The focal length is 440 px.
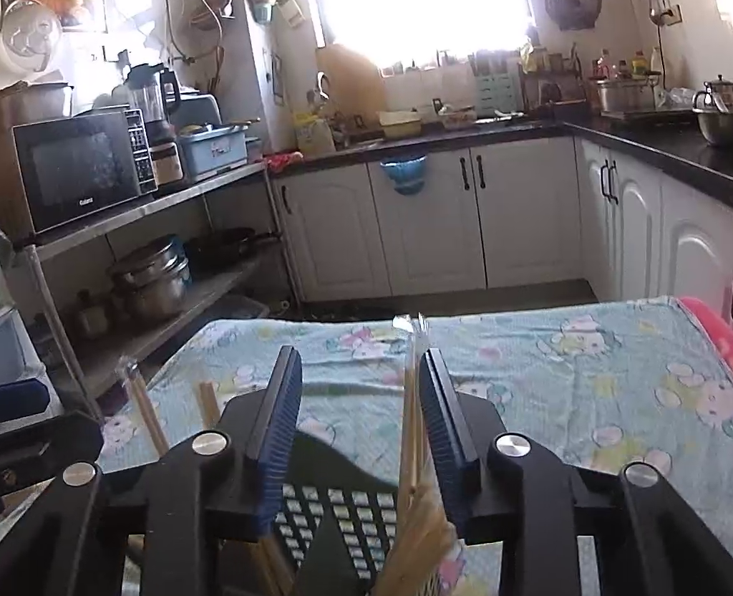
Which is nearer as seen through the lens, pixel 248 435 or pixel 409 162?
pixel 248 435

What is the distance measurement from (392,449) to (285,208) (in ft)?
5.169

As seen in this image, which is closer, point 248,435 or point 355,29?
point 248,435

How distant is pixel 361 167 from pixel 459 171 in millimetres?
388

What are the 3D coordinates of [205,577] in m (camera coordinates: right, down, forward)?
(-0.023, 0.041, 0.052)

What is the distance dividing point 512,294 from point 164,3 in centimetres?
203.8

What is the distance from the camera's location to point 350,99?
207.1 centimetres

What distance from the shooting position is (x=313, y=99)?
1813 millimetres

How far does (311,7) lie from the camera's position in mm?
1948

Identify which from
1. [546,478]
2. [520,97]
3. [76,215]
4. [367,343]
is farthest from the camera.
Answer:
[520,97]

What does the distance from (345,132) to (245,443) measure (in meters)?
2.164

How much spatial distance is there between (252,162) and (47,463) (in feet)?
5.998

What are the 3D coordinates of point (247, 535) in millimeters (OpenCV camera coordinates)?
(-21, 43, 68)

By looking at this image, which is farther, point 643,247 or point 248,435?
point 643,247

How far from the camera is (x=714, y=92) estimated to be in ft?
2.314

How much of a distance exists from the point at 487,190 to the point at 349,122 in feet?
2.879

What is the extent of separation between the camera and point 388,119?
6.307ft

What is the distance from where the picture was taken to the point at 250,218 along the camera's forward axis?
6.141 ft

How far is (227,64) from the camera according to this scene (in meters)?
1.840

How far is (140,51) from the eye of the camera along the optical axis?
4.781ft

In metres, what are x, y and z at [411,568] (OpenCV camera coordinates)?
(0.017, 0.102, 0.142)

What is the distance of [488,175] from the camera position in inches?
62.28

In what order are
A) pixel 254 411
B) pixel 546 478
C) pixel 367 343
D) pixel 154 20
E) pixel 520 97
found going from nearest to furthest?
pixel 546 478
pixel 254 411
pixel 367 343
pixel 154 20
pixel 520 97
